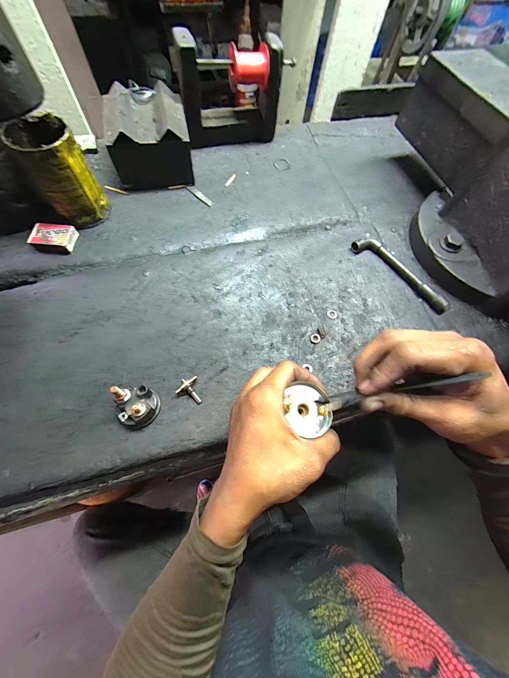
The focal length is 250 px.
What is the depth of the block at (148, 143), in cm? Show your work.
Endpoints: (158, 82), (158, 189)
True size: about 17.5 cm
Size in pixels = 189 - 82 = 107 px
Depth = focal length * true size / size in pixels = 250 * 17.5 / 107 = 40.9 cm
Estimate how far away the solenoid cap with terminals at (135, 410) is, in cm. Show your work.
Endpoints: (116, 407), (160, 407)
True size: about 5.0 cm
Size in pixels = 160 - 116 = 44 px
Depth = focal length * true size / size in pixels = 250 * 5.0 / 44 = 28.4 cm
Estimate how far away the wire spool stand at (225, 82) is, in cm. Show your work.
Endpoints: (191, 33), (192, 147)
True size: about 19.6 cm
Size in pixels = sqrt((192 - 191)^2 + (147 - 33)^2) = 114 px
Depth = focal length * true size / size in pixels = 250 * 19.6 / 114 = 43.0 cm
